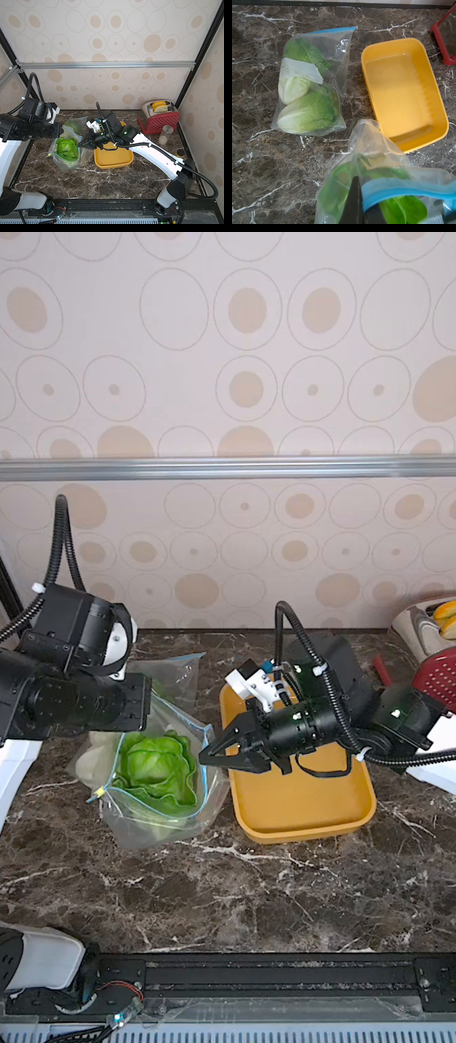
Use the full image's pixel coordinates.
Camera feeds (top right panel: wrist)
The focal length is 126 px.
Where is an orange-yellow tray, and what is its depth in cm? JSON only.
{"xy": [402, 93], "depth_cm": 49.3}
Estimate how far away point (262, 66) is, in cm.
41.7
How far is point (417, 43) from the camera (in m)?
0.46
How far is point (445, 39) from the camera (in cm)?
51.5
